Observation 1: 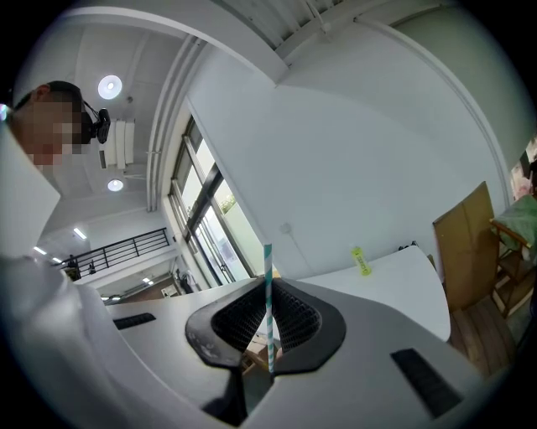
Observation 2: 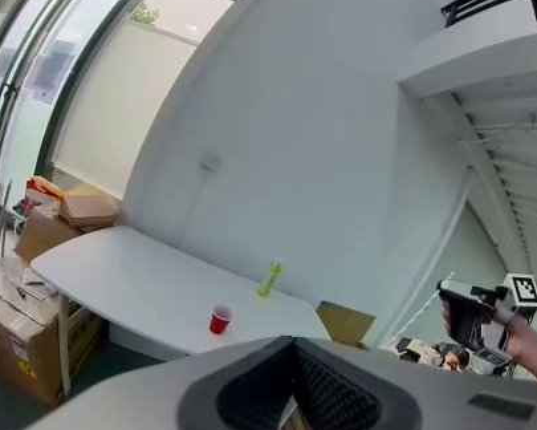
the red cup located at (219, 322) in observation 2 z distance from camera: 0.55 metres
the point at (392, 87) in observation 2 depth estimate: 1.18 metres
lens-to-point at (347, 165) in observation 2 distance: 1.21 metres
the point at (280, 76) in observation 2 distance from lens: 1.06 metres
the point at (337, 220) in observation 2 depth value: 1.25 metres
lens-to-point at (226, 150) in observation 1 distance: 1.45 metres
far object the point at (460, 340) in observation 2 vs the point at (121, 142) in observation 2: the point at (121, 142) in observation 2
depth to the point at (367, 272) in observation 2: 1.37 metres
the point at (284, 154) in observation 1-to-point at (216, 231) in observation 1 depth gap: 1.53 metres
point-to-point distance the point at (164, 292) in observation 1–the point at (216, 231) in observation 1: 4.82 metres
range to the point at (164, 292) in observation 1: 4.05 metres
